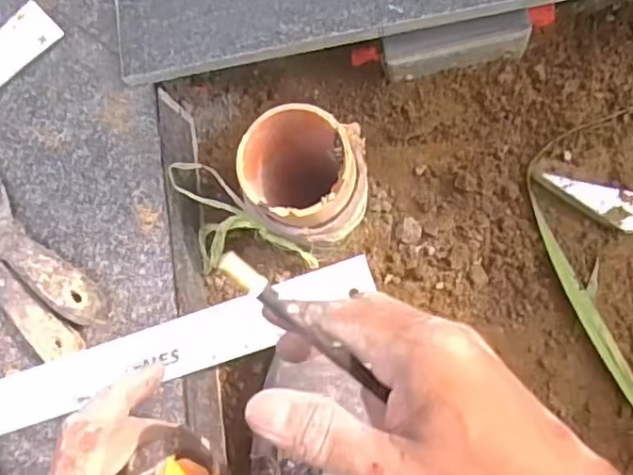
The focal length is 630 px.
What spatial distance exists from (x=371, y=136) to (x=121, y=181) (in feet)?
0.728

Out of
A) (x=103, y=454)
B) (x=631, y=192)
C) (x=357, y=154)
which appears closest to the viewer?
(x=103, y=454)

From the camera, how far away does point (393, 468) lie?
0.212 meters

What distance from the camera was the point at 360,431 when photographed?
0.227m

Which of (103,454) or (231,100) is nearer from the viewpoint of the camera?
(103,454)

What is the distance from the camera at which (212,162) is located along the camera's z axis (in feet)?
1.932

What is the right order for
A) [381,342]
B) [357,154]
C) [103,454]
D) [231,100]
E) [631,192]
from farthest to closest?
[231,100]
[631,192]
[357,154]
[103,454]
[381,342]

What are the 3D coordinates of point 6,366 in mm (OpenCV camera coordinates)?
(-248, 103, 497)

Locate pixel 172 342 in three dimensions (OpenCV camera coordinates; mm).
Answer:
(-106, 78, 462)

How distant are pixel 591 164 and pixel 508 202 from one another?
0.085 metres

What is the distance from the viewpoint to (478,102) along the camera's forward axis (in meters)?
0.554

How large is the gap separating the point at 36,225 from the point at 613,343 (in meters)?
0.477

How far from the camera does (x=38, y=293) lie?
1.549 ft

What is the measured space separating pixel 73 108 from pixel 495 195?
1.173 feet

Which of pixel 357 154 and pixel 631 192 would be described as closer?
pixel 357 154

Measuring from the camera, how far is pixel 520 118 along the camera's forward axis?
21.51 inches

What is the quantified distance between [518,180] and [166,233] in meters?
0.295

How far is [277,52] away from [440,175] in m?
0.176

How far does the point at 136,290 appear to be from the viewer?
19.21 inches

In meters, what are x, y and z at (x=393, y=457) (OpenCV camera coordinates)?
(0.026, 0.075, 0.215)

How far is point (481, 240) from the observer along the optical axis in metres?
0.530

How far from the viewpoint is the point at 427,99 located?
56.1 centimetres

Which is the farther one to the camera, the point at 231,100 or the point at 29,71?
the point at 231,100
